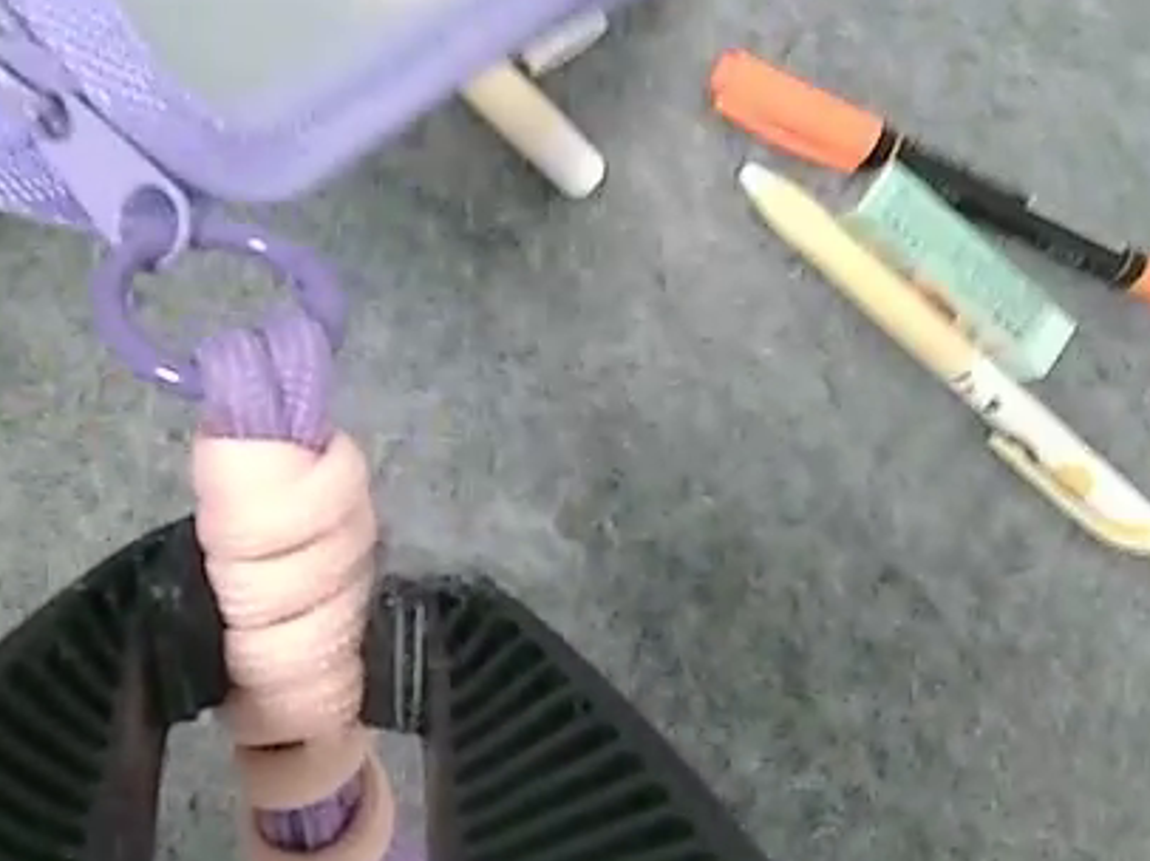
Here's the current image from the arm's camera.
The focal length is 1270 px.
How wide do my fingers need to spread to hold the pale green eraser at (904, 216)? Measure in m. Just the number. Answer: 0.018
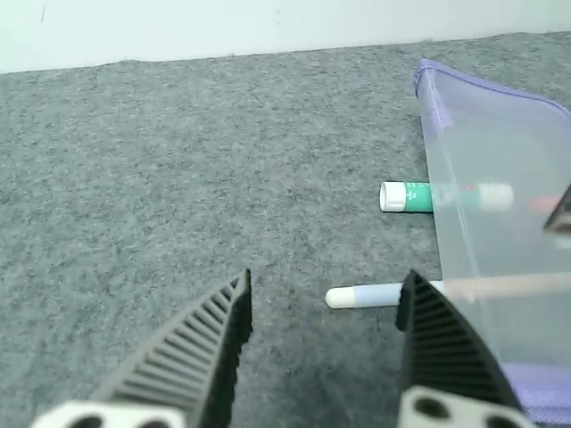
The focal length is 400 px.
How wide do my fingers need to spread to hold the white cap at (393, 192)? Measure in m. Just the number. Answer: 0.017
